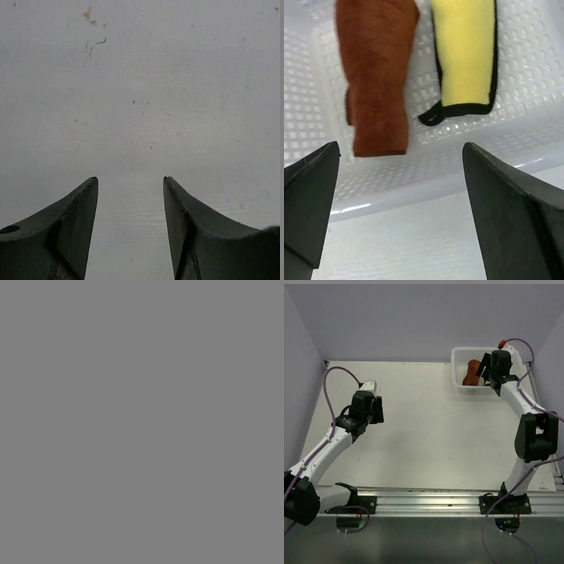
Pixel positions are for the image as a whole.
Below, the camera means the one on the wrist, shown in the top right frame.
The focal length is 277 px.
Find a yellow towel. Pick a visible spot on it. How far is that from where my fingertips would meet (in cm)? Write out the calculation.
Where the fingertips would meet: at (400, 149), depth ≈ 14.9 cm
Yellow towel: at (464, 29), depth ≈ 26.2 cm
Forward = object depth - fingertip depth = 26.2 - 14.9 = 11.3 cm
Right of the fingertips ≈ 6.0 cm
Down from the fingertips ≈ -10.1 cm
Distance = √(forward² + right² + down²) = √(11.3² + 6.0² + (-10.1)²) = 16.3 cm
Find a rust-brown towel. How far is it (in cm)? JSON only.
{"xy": [376, 62], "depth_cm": 26.2}
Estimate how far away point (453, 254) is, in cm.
28.7
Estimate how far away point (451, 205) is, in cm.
29.4
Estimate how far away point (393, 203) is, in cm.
20.7
